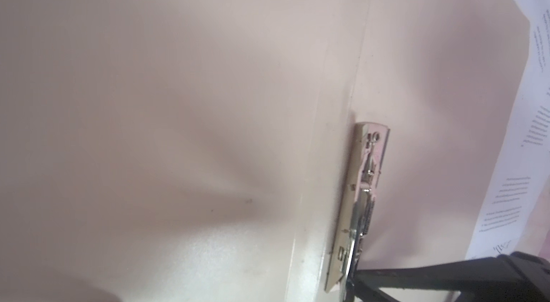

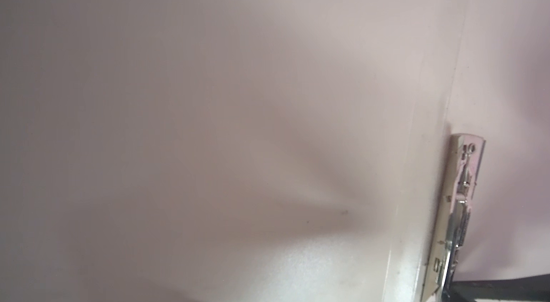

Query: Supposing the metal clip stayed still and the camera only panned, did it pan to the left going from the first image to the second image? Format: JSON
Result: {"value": "yes"}
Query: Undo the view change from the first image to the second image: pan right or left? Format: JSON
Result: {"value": "right"}
